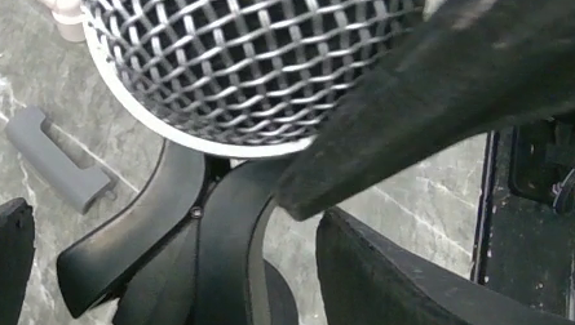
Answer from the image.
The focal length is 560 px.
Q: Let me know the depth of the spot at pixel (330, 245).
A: 13.9 centimetres
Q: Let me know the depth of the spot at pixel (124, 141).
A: 47.2 centimetres
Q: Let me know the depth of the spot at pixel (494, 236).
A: 47.5 centimetres
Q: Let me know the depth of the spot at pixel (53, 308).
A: 40.8 centimetres
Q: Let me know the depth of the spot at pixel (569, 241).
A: 47.9 centimetres
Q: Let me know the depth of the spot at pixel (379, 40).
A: 8.7 centimetres
